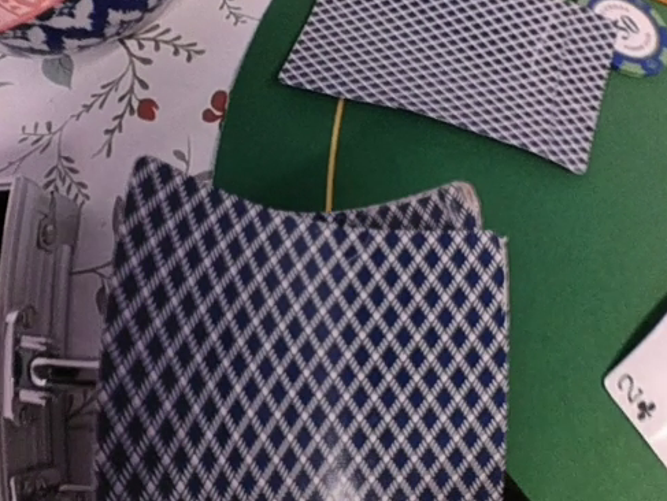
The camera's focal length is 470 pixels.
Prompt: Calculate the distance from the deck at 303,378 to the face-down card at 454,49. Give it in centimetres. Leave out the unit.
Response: 11.6

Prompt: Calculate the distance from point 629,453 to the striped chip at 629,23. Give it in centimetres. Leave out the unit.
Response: 14.4

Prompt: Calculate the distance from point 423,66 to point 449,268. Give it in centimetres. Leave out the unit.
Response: 8.7

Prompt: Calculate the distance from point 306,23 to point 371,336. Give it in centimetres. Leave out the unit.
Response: 11.7

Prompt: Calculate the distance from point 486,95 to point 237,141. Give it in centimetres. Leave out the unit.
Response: 7.8

